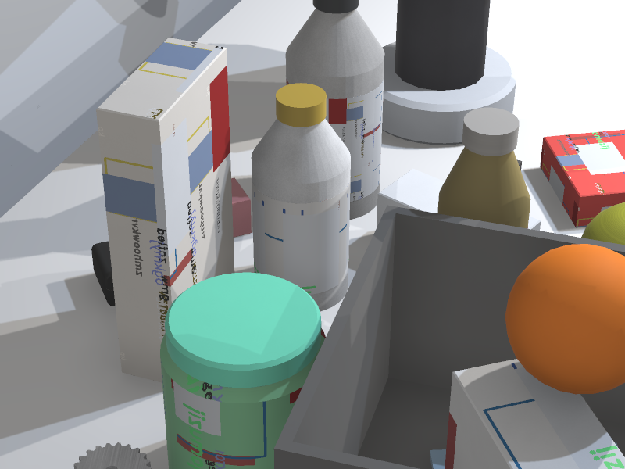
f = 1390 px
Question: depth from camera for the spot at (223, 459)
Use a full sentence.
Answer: The depth at the spot at (223, 459) is 69.9 cm.

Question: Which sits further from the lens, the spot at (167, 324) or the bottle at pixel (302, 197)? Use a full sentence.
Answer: Between the spot at (167, 324) and the bottle at pixel (302, 197), the one that lies farther from the camera is the bottle at pixel (302, 197).

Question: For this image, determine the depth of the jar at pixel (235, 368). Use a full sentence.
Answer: The jar at pixel (235, 368) has a depth from the camera of 66.9 cm.

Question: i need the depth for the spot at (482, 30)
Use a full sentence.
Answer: The image puts the spot at (482, 30) at a depth of 103.0 cm.

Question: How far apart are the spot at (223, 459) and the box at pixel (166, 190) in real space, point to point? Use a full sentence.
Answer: The vector from the spot at (223, 459) to the box at pixel (166, 190) has a length of 14.7 cm.

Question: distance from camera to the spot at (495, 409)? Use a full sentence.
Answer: The spot at (495, 409) lies at roughly 68.4 cm from the camera.

